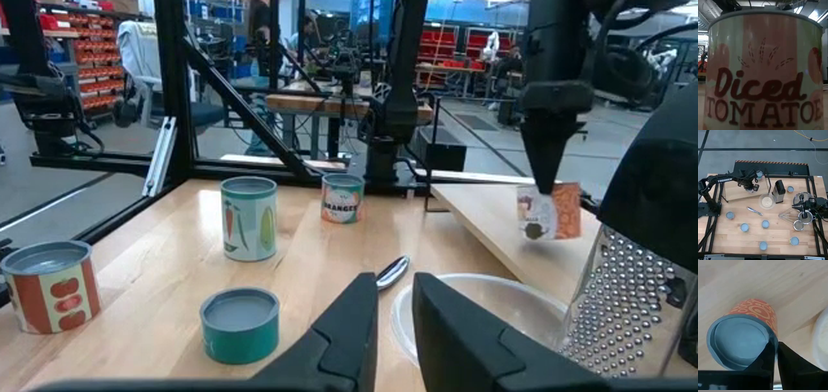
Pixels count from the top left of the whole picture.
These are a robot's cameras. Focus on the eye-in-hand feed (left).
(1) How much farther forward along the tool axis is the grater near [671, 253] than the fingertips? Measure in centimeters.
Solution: about 5 centimeters
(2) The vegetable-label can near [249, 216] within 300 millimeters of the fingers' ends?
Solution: no
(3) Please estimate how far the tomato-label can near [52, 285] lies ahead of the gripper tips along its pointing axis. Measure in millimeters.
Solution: about 205 millimeters
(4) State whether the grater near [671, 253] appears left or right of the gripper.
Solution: right
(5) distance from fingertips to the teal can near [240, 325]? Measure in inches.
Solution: about 10 inches
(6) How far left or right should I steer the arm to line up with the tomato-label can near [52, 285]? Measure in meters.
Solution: left 0.26 meters
